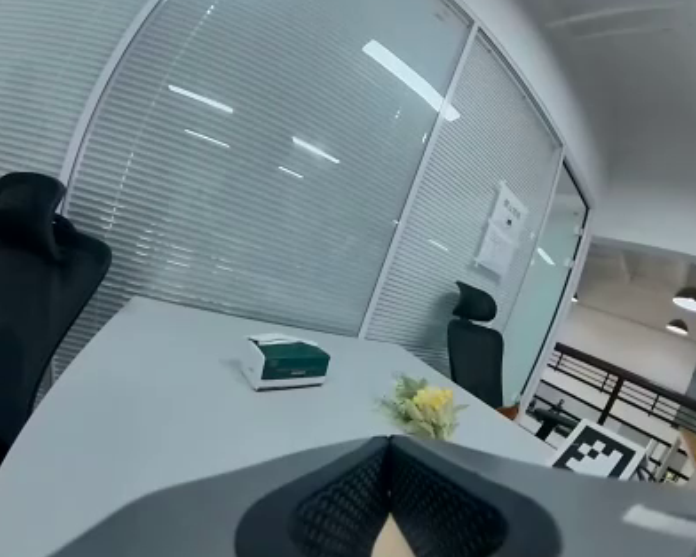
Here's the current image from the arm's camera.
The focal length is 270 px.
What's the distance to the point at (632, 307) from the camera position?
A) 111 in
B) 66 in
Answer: A
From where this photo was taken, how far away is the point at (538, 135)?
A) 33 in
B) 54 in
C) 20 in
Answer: B
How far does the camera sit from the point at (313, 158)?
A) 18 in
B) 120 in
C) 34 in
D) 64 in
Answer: C
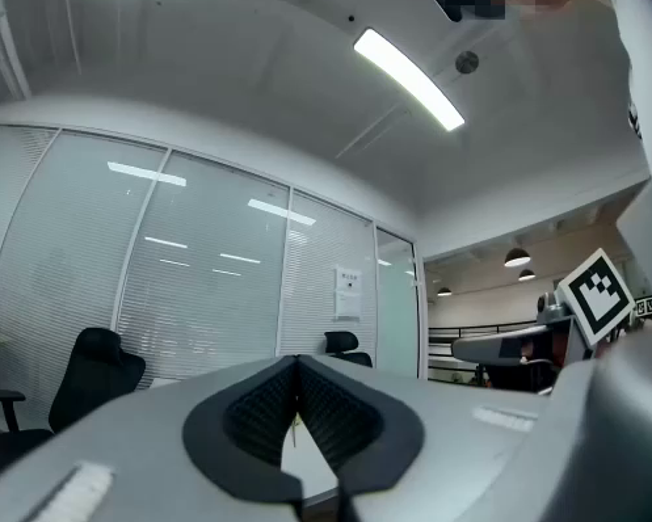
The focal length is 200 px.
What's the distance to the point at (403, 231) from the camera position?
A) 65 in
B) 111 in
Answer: B
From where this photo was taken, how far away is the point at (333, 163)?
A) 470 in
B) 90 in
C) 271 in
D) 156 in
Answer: B
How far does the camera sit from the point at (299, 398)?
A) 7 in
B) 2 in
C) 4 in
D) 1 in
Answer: C
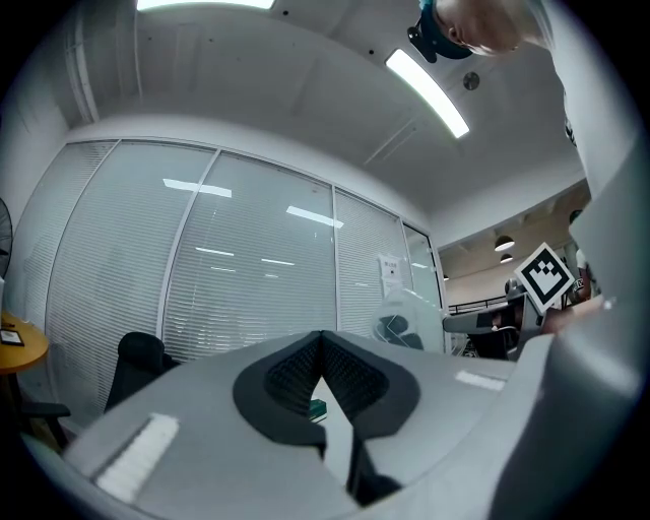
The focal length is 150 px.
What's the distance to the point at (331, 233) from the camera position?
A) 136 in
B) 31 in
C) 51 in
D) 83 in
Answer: C
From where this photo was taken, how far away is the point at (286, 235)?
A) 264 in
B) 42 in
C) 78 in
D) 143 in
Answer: B
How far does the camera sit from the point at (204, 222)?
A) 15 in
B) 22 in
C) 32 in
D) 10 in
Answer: C
